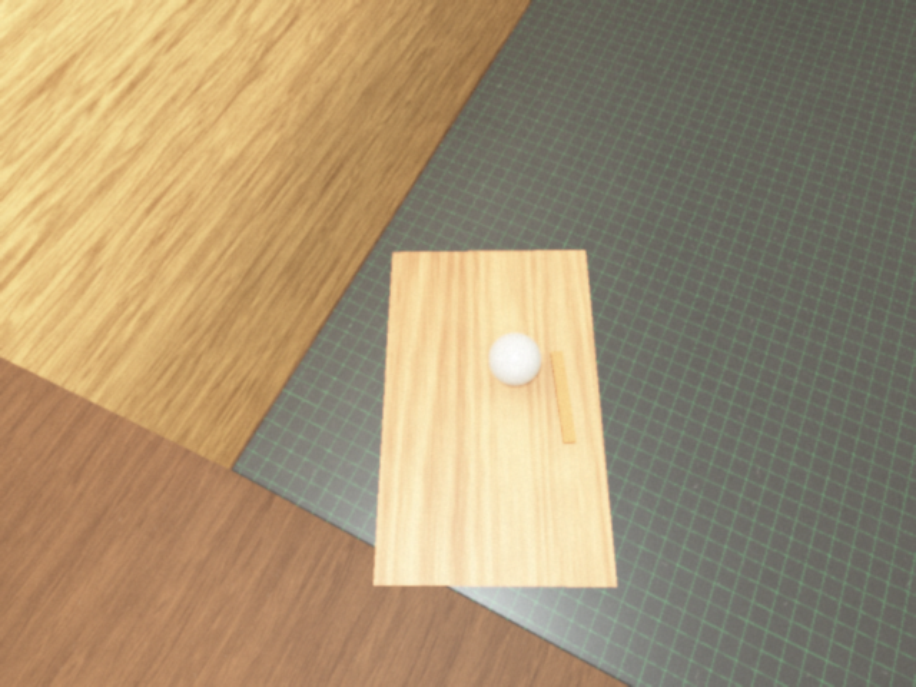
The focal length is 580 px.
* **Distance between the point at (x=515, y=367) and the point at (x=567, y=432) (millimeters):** 91 millimeters
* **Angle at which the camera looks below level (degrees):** 67 deg
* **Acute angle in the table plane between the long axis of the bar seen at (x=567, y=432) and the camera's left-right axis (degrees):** 86 deg
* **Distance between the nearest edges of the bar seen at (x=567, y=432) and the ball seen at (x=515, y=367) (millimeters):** 20 millimeters
